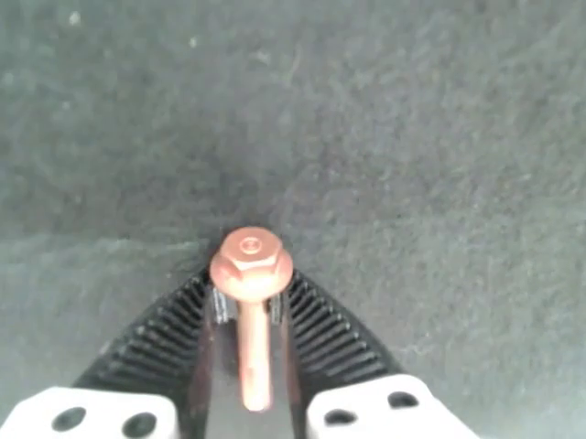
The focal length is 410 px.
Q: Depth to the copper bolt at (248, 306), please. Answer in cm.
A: Approximately 12.1 cm.
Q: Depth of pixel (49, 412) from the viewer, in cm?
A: 7.1 cm.
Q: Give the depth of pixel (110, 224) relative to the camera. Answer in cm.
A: Somewhere near 11.8 cm.
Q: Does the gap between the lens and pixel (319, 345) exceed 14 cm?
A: no
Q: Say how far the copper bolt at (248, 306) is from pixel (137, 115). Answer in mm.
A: Just about 60 mm.
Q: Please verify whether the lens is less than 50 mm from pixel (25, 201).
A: no
